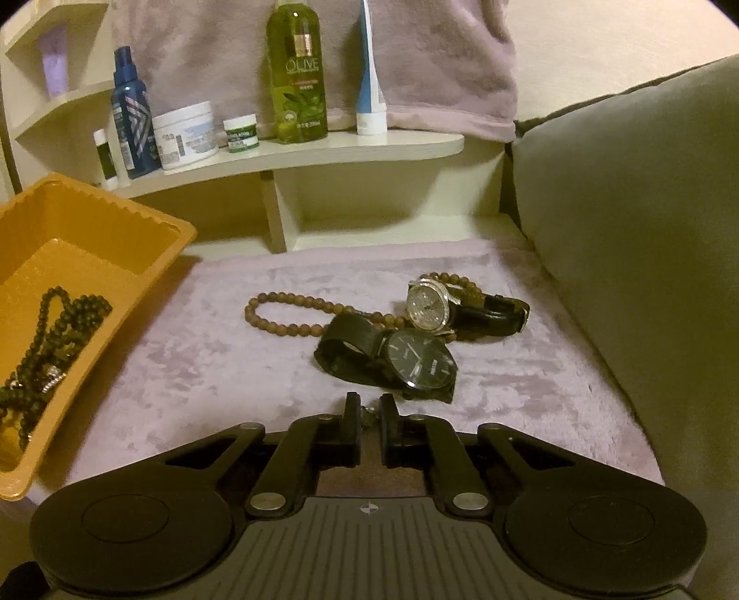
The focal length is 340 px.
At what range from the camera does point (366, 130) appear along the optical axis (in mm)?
287

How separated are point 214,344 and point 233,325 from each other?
0.023 metres

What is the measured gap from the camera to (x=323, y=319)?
0.801 ft

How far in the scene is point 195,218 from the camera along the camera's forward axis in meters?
0.382

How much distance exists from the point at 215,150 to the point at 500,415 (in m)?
0.343

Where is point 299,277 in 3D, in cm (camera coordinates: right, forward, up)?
(-5.6, 28.6, 3.4)

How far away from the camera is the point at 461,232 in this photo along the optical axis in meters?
0.351

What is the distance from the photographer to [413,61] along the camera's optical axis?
0.265 meters

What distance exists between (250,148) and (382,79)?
0.481 ft

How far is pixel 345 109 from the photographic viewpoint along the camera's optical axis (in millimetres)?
301

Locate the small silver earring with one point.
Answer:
(368,410)

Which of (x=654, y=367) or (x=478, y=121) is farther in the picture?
(x=478, y=121)

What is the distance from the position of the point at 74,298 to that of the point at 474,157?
43.8 cm

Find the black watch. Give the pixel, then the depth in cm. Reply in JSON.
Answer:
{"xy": [418, 365], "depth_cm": 18.1}

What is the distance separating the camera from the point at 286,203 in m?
0.317

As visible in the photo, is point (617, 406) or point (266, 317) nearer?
point (617, 406)

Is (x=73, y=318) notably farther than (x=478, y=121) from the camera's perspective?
No

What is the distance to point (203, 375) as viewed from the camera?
0.677ft

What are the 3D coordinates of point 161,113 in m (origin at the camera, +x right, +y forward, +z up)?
(-0.230, 0.286, 0.230)
